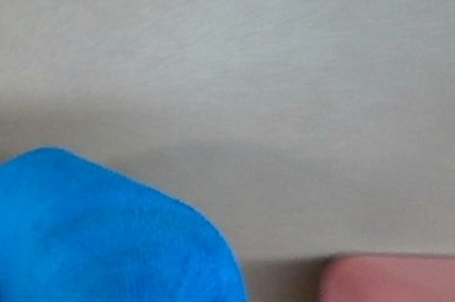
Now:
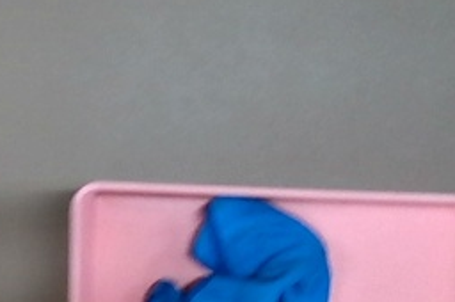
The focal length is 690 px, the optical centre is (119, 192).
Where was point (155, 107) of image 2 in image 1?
[445, 112]
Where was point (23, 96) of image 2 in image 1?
[202, 90]
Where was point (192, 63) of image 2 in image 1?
out of view
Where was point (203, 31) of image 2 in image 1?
out of view
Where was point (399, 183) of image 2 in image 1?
out of view
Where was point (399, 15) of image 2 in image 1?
out of view
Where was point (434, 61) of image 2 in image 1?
out of view
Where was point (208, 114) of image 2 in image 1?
out of view
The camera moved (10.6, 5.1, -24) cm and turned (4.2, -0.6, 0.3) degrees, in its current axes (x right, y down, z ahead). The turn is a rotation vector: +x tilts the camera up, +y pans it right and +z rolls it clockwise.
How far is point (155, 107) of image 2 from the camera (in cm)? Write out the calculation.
In image 1: (445, 112)
Lens distortion: small
With the camera's turn undone = (445, 112) rotated by (-4.2, 0.6, -0.3) degrees = (452, 161)
Disparity in x = 452 - 155 = 297 px
Pixels from centre = 452 - 119 = 333 px
Depth = (focal length * move right - pixels from centre * move ahead) / disparity = (690 * 10.6 - 333 * (-24)) / 297 = (7314 - (-7992)) / 297 = 15306 / 297 = 51.5 cm
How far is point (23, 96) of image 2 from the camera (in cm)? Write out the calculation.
In image 1: (202, 90)
Lens distortion: small
With the camera's turn undone = (202, 90) rotated by (-4.2, 0.6, -0.3) degrees = (208, 141)
Disparity in x = 208 - 23 = 185 px
Pixels from centre = 208 - 119 = 89 px
Depth = (focal length * move right - pixels from centre * move ahead) / disparity = (690 * 10.6 - 89 * (-24)) / 185 = (7314 - (-2136)) / 185 = 9450 / 185 = 51.1 cm
